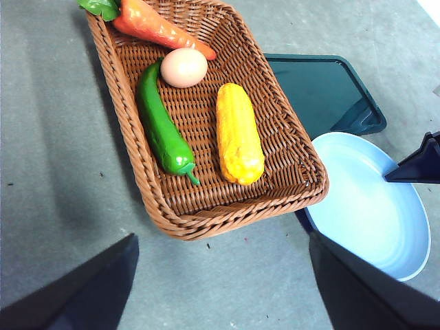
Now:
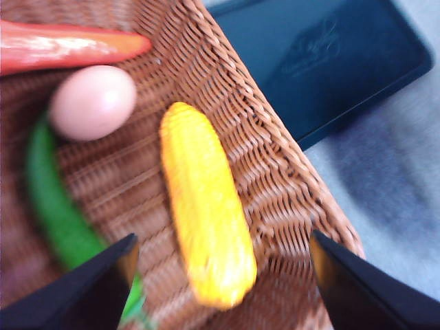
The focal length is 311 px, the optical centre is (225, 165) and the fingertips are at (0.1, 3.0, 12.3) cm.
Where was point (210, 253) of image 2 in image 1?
[240, 146]
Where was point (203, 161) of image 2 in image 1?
[242, 107]
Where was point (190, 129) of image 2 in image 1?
[237, 91]
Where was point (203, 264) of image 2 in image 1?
[235, 151]
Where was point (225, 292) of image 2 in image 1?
[245, 170]
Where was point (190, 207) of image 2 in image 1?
[232, 125]
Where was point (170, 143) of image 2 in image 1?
[224, 95]
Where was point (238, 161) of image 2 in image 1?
[260, 123]
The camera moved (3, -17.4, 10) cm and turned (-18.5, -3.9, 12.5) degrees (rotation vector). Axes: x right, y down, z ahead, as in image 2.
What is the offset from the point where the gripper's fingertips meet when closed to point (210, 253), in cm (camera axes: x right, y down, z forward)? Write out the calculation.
Match in image 1: (240, 146)
Lens distortion: small
With the camera's turn undone = (240, 146) rotated by (18.5, 3.9, -12.5) degrees = (247, 34)
Disparity in y = 34 - 253 = -219 px
Pixels from centre = 34 - 165 = -131 px
Depth = (focal length · move down - pixels from centre · move ahead) / disparity = (311 · (-17.4) - (-131) · 10) / (-219) = (-5411.4 - (-1310)) / (-219) = -4101.4 / (-219) = 18.7 cm
Right of the camera = (x - centre x) · depth / focal length = (210 - 225) · 18.7 / 311 = -0.9 cm
Down from the camera = (y - centre y) · depth / focal length = (253 - 165) · 18.7 / 311 = 5.3 cm
From the fingertips = (right, down, depth) - fingertips = (-0.9, 5.3, 18.7) - (0.1, 3.0, 12.3) = (-1.0, 2.3, 6.4) cm
Is that point where the fingertips would close? no
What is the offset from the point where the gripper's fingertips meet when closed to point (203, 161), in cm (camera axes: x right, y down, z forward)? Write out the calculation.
Match in image 1: (242, 107)
Lens distortion: small
With the camera's turn undone = (242, 107) rotated by (18.5, 3.9, -12.5) degrees = (240, -13)
Disparity in y = -13 - 161 = -174 px
Pixels from centre = -13 - 165 = -178 px
Depth = (focal length · move down - pixels from centre · move ahead) / disparity = (311 · (-17.4) - (-178) · 10) / (-174) = (-5411.4 - (-1780)) / (-174) = -3631.4 / (-174) = 20.9 cm
Right of the camera = (x - centre x) · depth / focal length = (203 - 225) · 20.9 / 311 = -1.5 cm
Down from the camera = (y - centre y) · depth / focal length = (161 - 165) · 20.9 / 311 = -0.3 cm
From the fingertips = (right, down, depth) - fingertips = (-1.5, -0.3, 20.9) - (0.1, 3.0, 12.3) = (-1.6, -3.3, 8.6) cm
Is that point where the fingertips would close? no
